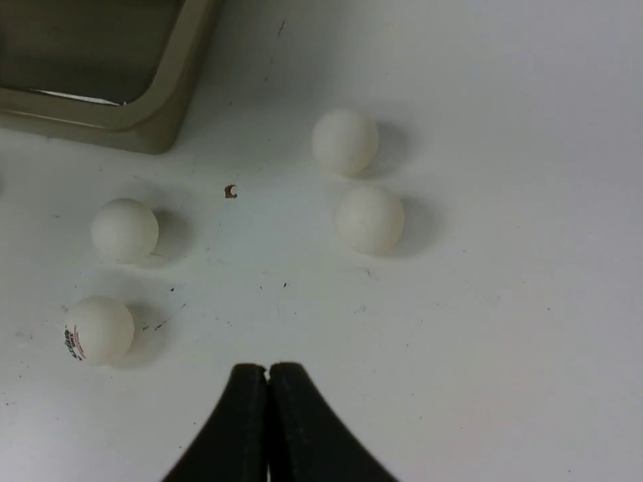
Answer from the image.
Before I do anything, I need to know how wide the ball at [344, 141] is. 0.040 metres
